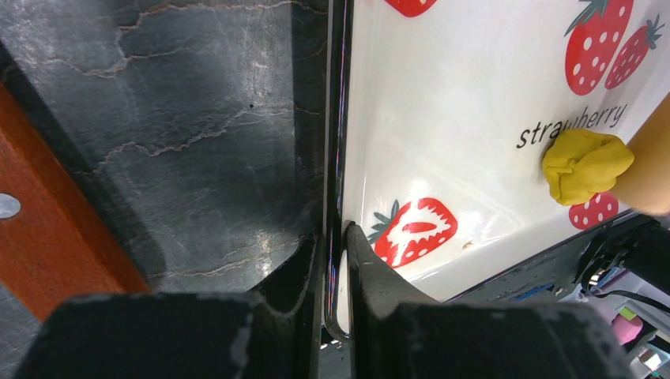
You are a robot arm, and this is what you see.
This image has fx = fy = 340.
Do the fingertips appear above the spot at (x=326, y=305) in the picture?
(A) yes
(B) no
(A)

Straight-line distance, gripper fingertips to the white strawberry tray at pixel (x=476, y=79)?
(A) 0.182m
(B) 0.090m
(B)

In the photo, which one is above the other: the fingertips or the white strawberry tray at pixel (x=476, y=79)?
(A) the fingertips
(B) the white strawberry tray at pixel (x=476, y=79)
(B)

